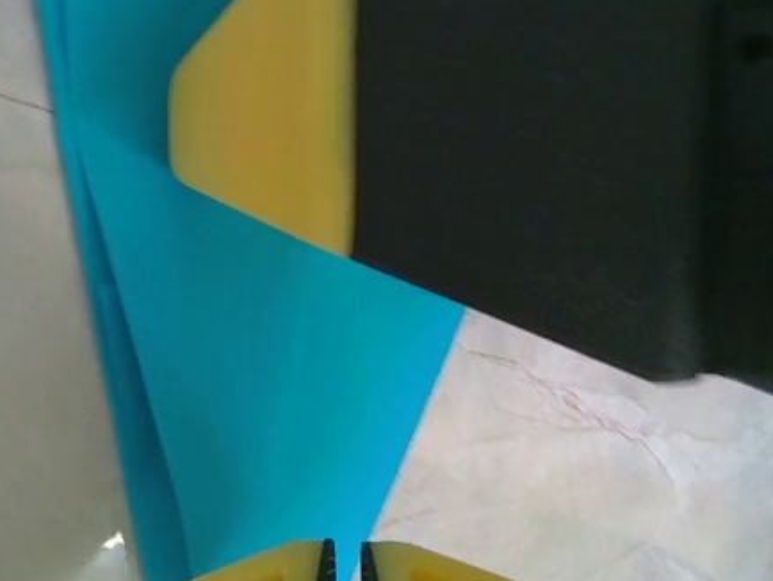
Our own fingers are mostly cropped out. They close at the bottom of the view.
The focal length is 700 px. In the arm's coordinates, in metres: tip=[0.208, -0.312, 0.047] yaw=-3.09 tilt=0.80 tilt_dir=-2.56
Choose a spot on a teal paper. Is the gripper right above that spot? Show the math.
Teal paper: at (271, 364)
Where the gripper would land: (229, 516)
Offset right in the picture ≈ 0.008 m
Offset up in the picture ≈ 0.025 m
Picture right, in the arm's axes = (cos(yaw), sin(yaw)) = (cos(-3.09), sin(-3.09)) = (-0.999, -0.052)
Picture up, in the arm's axes = (-sin(yaw), cos(yaw)) = (0.052, -0.999)
Move = offset right × picture right + offset up × picture up = 0.008 × (-0.999, -0.052) + 0.025 × (0.052, -0.999) = (-0.007, -0.025) m
Goal = tip + move = (0.208, -0.312) + (-0.007, -0.025) = (0.201, -0.337) m
Distance to move = √((-0.007)² + (-0.025)²) = 0.026 m
Lined up (within 0.02 m)? 0.026 ≥ 0.02, so no
